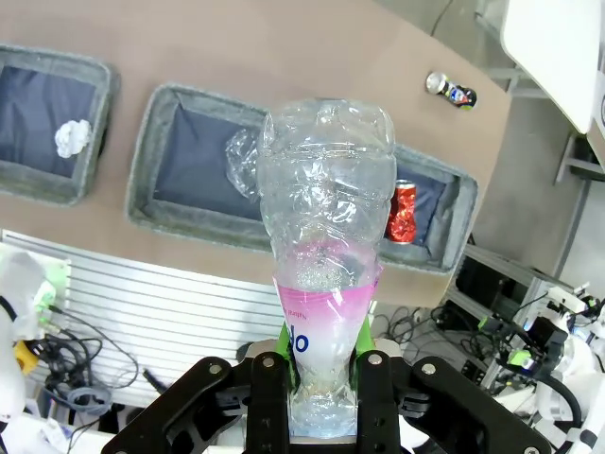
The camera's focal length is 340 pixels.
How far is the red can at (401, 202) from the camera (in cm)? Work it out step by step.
True span ≈ 13.0 cm
Opposite edges: (401, 180), (401, 243)
Span in the image = 243 - 180 = 63 px
Distance from the camera = focal length * true span / span in the image = 340 * 13.0 / 63 = 70.2 cm
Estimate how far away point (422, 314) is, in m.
1.99
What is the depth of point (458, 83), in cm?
67.1
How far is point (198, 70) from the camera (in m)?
0.50
